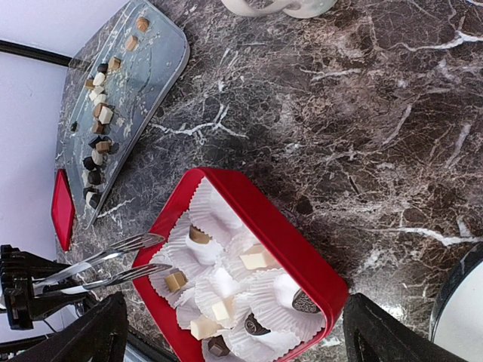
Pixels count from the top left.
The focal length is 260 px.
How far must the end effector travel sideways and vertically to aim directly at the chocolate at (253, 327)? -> 1.9 centimetres to the right / 14.5 centimetres down.
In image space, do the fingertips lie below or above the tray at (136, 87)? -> Below.
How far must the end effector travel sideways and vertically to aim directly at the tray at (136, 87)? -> 16.5 centimetres to the left / 6.0 centimetres up.
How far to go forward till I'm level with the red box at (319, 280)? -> 6.5 centimetres.
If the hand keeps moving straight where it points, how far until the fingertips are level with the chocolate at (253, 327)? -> 8.3 centimetres.
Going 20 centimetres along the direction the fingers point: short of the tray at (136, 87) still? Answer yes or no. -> Yes.
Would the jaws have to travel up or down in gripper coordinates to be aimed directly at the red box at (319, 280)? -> Down.
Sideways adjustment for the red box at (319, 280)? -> 6.3 centimetres to the right.
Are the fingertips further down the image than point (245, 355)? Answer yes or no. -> No.
